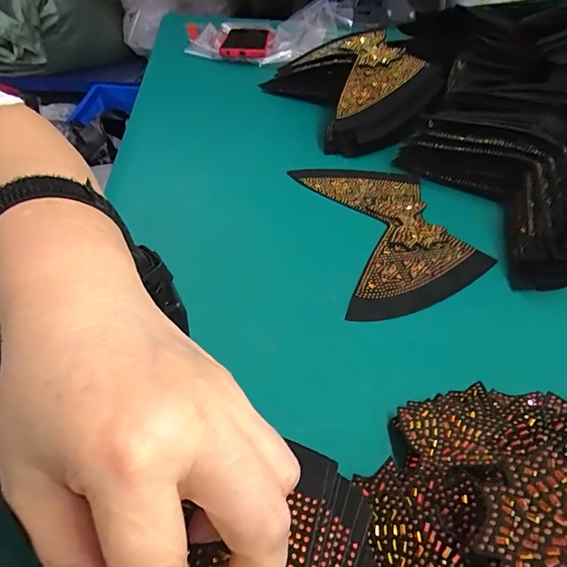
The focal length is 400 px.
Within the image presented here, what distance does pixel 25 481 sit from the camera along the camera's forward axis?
12.0 centimetres

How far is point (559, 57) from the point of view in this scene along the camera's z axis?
19.31 inches

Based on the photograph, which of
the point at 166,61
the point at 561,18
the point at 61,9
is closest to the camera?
the point at 561,18

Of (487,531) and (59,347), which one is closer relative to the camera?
(59,347)

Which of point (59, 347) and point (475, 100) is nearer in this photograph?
point (59, 347)

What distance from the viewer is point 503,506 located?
0.170m

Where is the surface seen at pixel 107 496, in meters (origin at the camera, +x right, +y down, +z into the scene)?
(-0.046, 0.056, 0.105)

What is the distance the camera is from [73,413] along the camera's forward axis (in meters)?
0.114

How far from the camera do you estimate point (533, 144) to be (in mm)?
396

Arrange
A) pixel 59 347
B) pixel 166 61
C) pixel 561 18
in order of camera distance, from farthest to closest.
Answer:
1. pixel 166 61
2. pixel 561 18
3. pixel 59 347

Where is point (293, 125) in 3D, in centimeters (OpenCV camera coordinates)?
(1.5, -23.3, 59.3)

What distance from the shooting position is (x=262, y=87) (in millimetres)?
611

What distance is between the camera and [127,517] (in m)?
0.105

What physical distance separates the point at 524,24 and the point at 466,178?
0.804 ft

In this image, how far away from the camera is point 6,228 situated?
0.174 meters

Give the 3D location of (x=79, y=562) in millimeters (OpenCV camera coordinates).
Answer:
(-62, 84, 121)

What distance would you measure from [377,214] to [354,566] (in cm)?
31.5

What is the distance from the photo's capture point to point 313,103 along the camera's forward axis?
57.8 cm

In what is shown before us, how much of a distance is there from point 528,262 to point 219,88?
54.6 cm

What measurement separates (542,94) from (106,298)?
0.475 meters

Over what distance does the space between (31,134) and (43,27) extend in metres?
2.071

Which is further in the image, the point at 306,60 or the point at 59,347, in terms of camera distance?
the point at 306,60

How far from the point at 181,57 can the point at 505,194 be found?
0.576m
